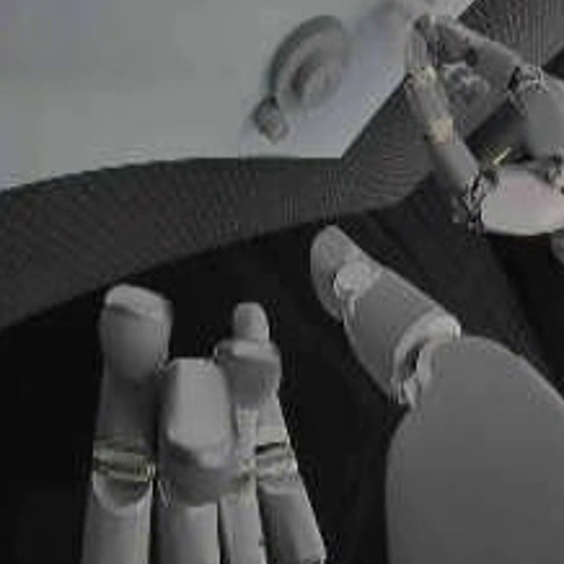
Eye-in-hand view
(1) Report the depth value at the point at <94, 133>. In inches, please.
Solution: About 6.5 inches.
(2) Report the depth value at the point at <275, 14>. In inches, please.
Solution: About 7.1 inches.
(3) Report the depth value at the point at <45, 182>. In inches, please.
Solution: About 6.5 inches.
(4) Report the depth value at the point at <172, 208>. In inches, please.
Solution: About 10.6 inches.
